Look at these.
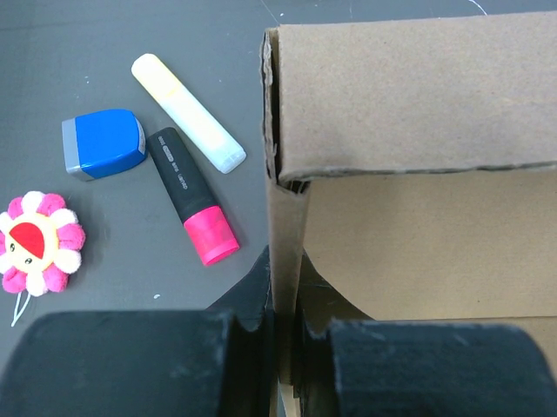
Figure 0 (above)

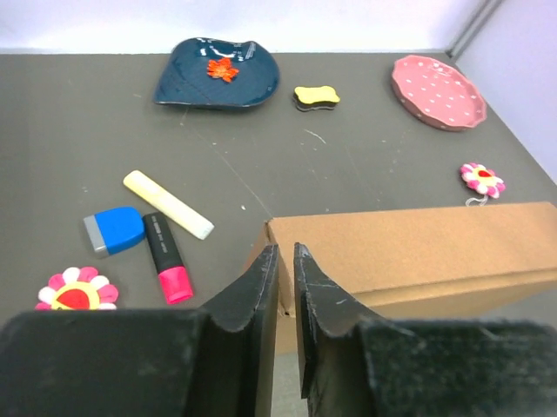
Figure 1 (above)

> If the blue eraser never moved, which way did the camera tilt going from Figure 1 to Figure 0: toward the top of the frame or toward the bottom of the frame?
toward the bottom of the frame
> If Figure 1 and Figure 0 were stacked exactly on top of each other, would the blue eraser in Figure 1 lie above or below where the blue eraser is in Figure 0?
below
